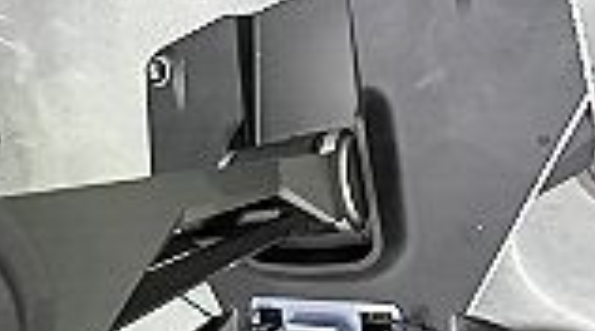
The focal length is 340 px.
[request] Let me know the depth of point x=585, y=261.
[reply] 0.574 m
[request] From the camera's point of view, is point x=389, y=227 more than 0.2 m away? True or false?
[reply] true
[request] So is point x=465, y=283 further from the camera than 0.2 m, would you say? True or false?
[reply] true
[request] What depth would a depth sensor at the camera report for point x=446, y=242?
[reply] 0.380 m
